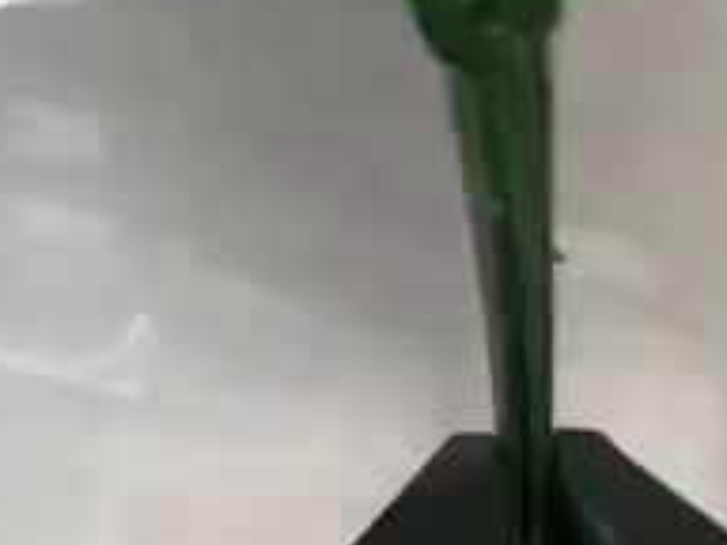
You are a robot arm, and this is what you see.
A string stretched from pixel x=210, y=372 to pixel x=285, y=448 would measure 1.2cm.
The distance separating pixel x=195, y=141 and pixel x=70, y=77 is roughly 1.2cm.
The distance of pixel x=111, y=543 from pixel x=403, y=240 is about 4.5cm.
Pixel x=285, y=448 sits 12.7cm from the camera.
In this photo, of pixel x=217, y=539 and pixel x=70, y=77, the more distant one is pixel x=217, y=539.
